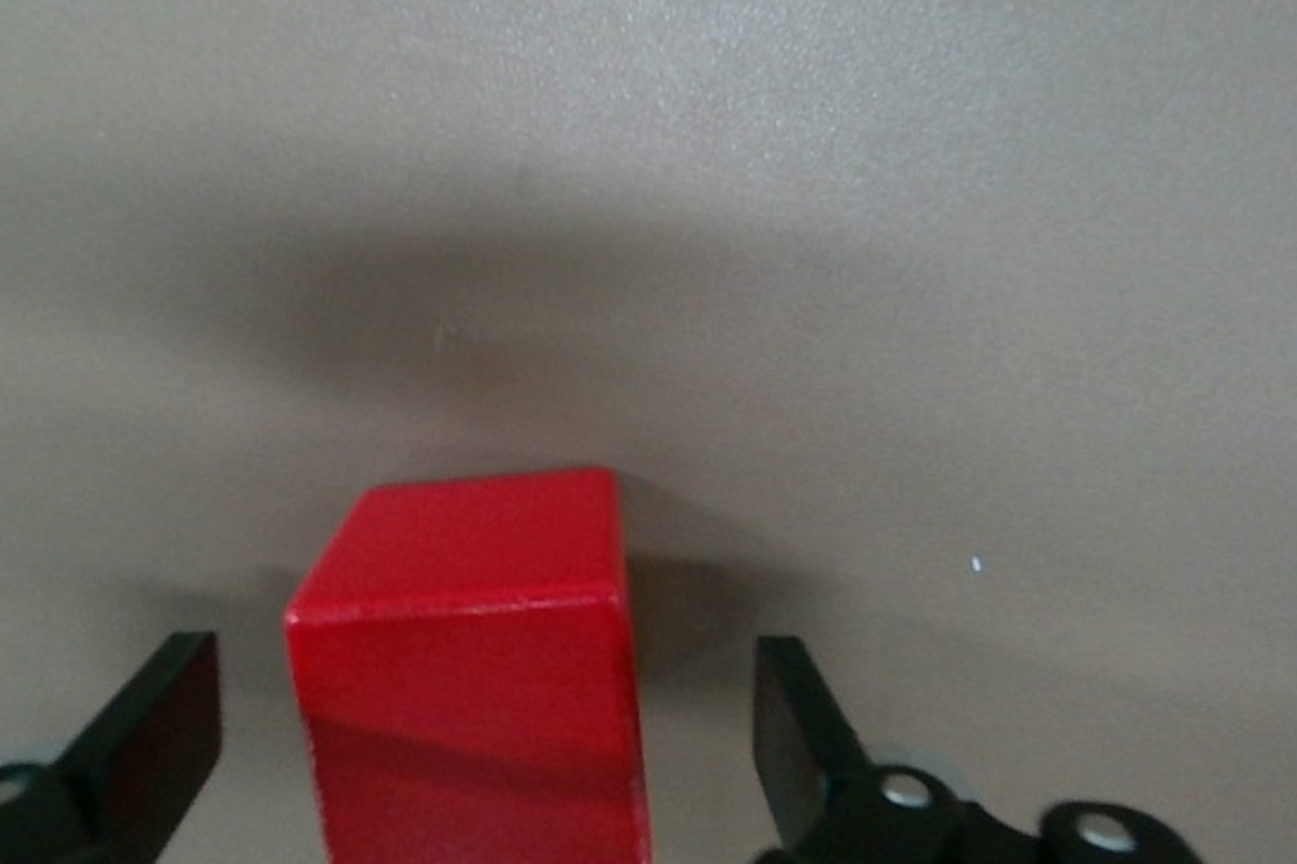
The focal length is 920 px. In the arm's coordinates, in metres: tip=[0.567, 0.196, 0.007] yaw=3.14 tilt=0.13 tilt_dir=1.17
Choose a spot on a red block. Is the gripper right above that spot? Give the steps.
Red block: at (457, 626)
Going straight down, the gripper lands at: (489, 657)
Offset right in the image ≈ 0.000 m
Offset up in the image ≈ 0.025 m
Image right, in the arm's axes = (cos(yaw), sin(yaw)) = (cos(3.14), sin(3.14)) = (-1.000, 0.002)
Image up, in the arm's axes = (-sin(yaw), cos(yaw)) = (-0.002, -1.000)
Move = offset right * image right + offset up * image up = 0.000 * (-1.000, 0.002) + 0.025 * (-0.002, -1.000) = (0.000, -0.025) m
Target = tip + move = (0.567, 0.196) + (0.000, -0.025) = (0.567, 0.171) m
Length of the move = sqrt(0.000^2 + (-0.025)^2) = 0.025 m
Lined up (within 0.02 m)? 0.025 >= 0.02, so no
